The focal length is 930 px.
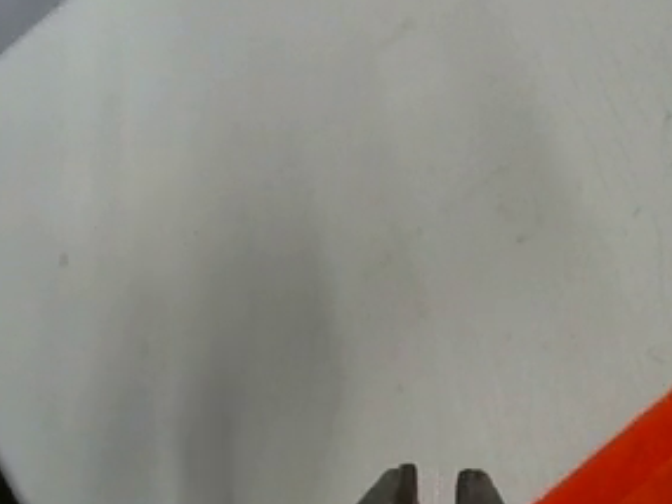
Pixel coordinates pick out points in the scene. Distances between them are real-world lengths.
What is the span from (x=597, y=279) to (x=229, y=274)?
173 mm

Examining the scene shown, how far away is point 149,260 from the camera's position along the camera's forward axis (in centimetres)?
44.3

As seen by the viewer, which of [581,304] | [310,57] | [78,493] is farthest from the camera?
[310,57]

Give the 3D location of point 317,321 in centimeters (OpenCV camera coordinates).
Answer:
(-0.6, 2.6, 34.4)

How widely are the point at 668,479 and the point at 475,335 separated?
10.0 cm

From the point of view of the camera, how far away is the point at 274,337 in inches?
14.01

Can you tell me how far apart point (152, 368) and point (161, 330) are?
18mm

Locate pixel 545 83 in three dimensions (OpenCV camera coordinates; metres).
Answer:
(0.074, -0.059, 0.331)

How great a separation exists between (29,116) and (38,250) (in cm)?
13.7

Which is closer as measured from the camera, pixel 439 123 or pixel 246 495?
pixel 246 495

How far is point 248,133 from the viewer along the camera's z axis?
44.5 centimetres

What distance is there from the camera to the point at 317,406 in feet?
1.054

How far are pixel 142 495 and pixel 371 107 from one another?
17.9 cm

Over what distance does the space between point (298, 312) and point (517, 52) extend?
126 mm

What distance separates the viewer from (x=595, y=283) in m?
0.271

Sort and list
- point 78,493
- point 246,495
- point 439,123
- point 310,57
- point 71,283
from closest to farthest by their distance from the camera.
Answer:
point 246,495
point 439,123
point 78,493
point 310,57
point 71,283

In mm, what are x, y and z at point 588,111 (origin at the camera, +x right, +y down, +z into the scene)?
(85, -47, 310)

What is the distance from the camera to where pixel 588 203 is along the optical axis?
0.289 m

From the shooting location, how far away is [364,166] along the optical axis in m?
0.374

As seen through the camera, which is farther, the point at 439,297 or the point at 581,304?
the point at 439,297

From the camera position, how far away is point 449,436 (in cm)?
27.7

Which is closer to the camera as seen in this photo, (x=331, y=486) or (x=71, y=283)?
(x=331, y=486)

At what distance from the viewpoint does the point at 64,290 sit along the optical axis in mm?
480
